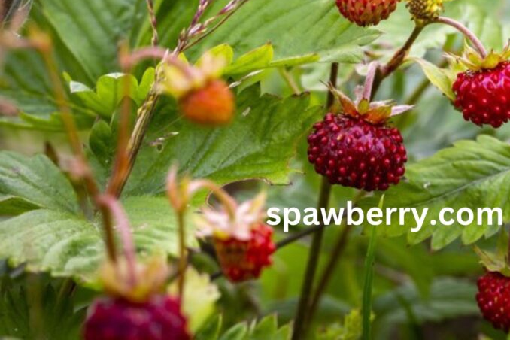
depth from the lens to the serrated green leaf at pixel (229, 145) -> 0.195 m
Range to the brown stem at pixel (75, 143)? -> 0.152 m
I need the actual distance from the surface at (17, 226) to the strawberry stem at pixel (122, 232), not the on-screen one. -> 0.030 m
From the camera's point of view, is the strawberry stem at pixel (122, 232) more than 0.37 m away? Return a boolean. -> False
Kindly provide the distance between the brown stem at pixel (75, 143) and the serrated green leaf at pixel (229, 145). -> 0.044 m
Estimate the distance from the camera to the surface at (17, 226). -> 0.175 m
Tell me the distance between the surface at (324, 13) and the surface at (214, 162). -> 0.027 m
